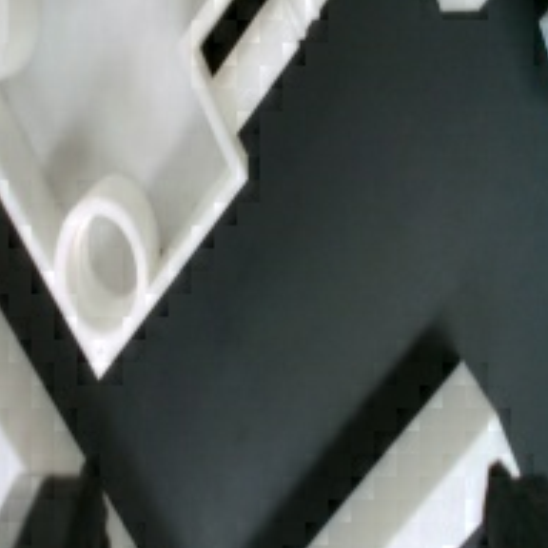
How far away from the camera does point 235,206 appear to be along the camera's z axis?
0.19m

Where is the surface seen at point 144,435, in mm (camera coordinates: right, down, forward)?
(-59, 41, 204)

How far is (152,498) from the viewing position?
20.9cm

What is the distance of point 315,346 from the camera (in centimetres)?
20.2

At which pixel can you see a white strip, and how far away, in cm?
(369, 495), 20.6 cm

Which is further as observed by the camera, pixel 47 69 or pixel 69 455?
pixel 69 455

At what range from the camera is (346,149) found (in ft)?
0.62

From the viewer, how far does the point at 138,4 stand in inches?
6.76

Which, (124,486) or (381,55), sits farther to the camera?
(124,486)

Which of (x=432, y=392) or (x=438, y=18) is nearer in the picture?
(x=438, y=18)

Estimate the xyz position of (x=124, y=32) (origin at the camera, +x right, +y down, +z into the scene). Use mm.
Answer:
(-58, -53, 173)

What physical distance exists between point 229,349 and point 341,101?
7.7cm

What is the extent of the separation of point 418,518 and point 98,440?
139 mm

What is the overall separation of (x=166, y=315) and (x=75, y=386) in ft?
0.15

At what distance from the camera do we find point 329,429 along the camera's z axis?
0.21m

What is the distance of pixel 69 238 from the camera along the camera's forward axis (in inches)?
6.27

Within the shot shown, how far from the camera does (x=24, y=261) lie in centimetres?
18.8

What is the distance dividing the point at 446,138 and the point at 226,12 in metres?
0.10
